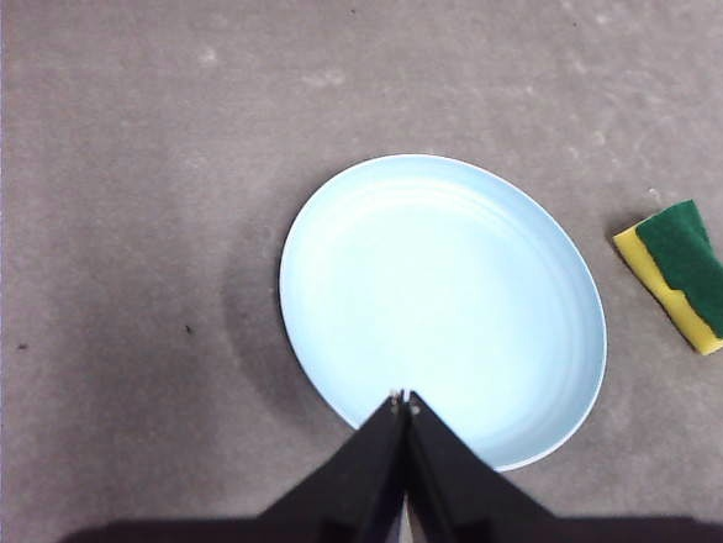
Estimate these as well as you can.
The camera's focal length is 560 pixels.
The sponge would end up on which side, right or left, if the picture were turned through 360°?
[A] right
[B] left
A
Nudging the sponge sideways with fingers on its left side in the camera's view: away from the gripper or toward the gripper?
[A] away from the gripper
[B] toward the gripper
A
